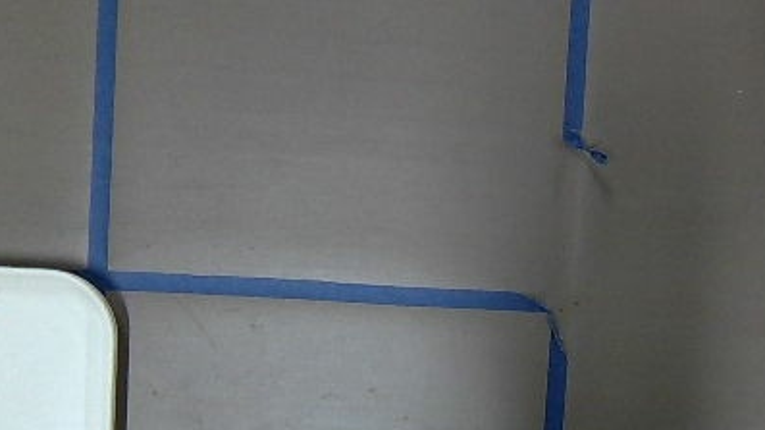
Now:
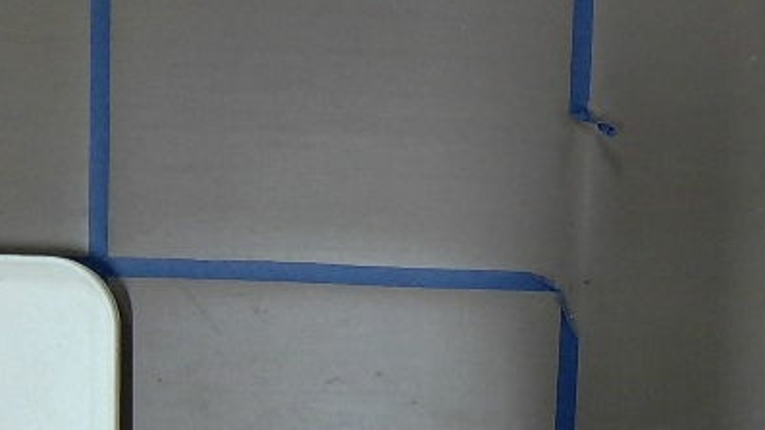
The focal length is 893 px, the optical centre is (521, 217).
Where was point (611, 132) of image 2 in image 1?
[603, 159]
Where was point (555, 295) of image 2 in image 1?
[546, 316]
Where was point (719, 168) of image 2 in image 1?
[705, 196]
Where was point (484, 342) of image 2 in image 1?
[475, 360]
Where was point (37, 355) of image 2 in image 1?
[33, 367]
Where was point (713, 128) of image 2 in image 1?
[700, 157]
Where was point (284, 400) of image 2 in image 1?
[277, 414]
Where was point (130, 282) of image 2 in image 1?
[128, 296]
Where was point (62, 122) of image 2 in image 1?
[66, 138]
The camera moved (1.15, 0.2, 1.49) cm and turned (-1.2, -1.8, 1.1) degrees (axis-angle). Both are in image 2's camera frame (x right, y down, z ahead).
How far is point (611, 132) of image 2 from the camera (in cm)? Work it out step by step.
In image 1: (603, 159)
Lens distortion: small
Corrected for the turn = (603, 159) rotated by (1.2, 1.8, -1.1) degrees = (630, 138)
Parallax in x = 630 - 611 = 19 px
Pixels from centre = 630 - 521 = 109 px
Depth = (focal length * move right - pixels from centre * move ahead) / parallax = (893 * 1.15 - 109 * 1.49) / 19 = (1026.95 - 162.41) / 19 = 864.54 / 19 = 45.5 cm
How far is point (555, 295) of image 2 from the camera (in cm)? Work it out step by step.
In image 1: (546, 316)
Lens distortion: small
Corrected for the turn = (546, 316) rotated by (1.2, 1.8, -1.1) degrees = (576, 296)
Parallax in x = 576 - 555 = 21 px
Pixels from centre = 576 - 521 = 55 px
Depth = (focal length * move right - pixels from centre * move ahead) / parallax = (893 * 1.15 - 55 * 1.49) / 21 = (1026.95 - 81.95) / 21 = 945 / 21 = 45.0 cm
